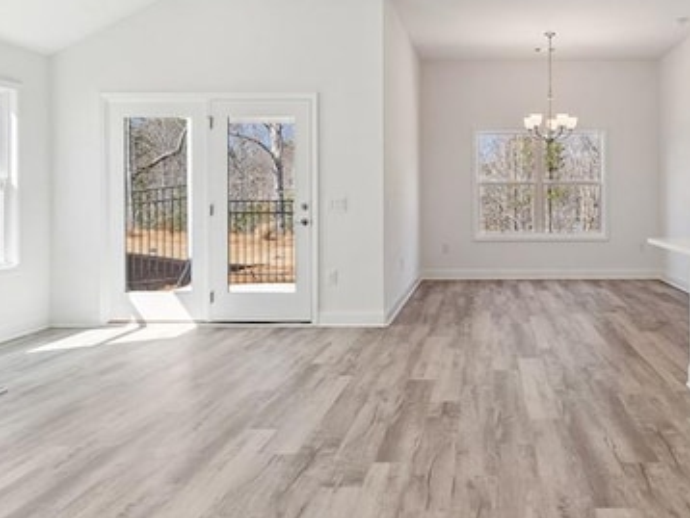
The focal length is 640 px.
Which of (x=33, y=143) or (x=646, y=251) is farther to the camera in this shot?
(x=646, y=251)

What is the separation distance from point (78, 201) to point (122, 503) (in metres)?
4.08

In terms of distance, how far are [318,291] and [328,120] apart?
153 cm

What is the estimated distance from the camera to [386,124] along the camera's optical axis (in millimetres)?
5730

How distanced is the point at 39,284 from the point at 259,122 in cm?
242

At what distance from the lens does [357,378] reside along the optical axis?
421cm

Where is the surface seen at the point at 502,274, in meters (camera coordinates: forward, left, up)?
(8.74, -2.21, -0.21)

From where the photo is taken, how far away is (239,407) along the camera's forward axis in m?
3.77

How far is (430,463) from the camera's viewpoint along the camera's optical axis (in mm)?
2860

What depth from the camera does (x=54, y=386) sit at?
14.4 feet

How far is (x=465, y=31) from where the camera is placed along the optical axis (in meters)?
6.93

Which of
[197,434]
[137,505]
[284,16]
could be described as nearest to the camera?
[137,505]

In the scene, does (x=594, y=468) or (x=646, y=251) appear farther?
(x=646, y=251)

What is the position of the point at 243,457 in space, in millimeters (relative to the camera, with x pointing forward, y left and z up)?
(3070, 433, -882)

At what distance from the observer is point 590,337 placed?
16.5 feet

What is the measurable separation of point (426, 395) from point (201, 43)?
3.86 meters

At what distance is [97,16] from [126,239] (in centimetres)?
198

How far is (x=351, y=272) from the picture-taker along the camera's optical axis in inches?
227

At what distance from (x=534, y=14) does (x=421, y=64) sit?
2.66 meters

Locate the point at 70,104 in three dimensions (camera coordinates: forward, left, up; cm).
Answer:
(611, 245, 142)

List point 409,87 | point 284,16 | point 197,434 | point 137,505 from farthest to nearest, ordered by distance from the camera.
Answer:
1. point 409,87
2. point 284,16
3. point 197,434
4. point 137,505

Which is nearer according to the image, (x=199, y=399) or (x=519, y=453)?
(x=519, y=453)

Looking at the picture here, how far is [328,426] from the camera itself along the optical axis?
3.39m
